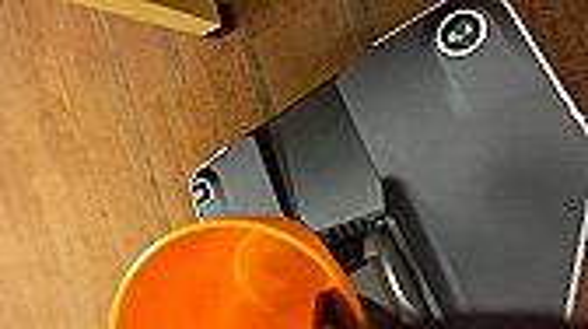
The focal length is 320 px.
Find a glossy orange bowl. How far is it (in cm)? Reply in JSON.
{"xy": [236, 278], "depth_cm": 16.7}
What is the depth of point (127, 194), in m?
1.30
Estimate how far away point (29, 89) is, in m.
1.62
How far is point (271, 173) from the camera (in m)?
0.59
